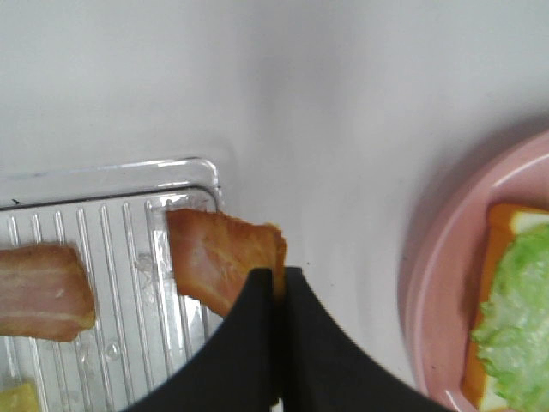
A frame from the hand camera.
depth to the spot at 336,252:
23.0 cm.
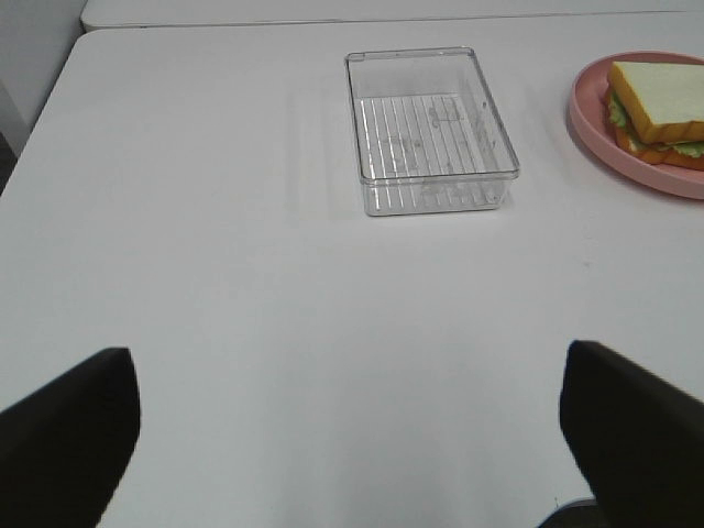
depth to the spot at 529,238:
46.5 cm.
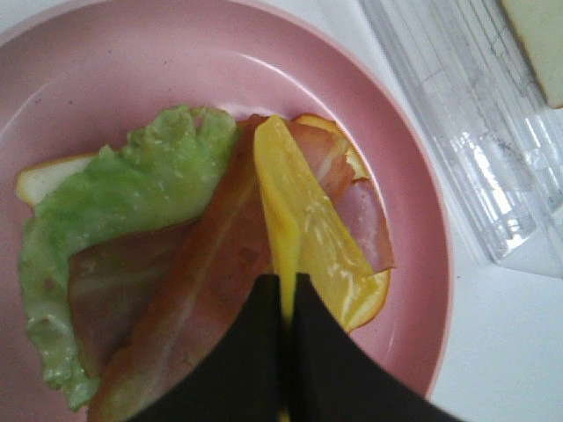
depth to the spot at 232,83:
19.0 cm.
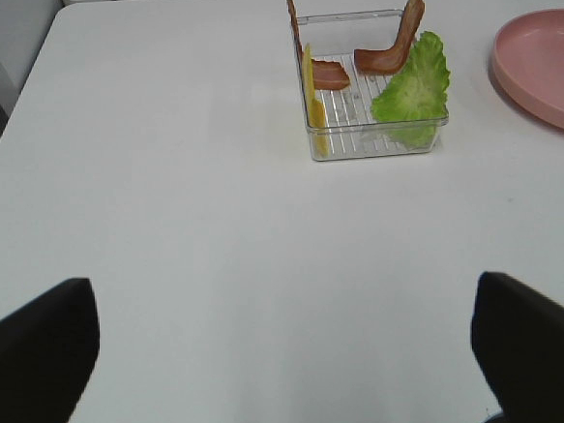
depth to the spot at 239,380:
35.1 cm.
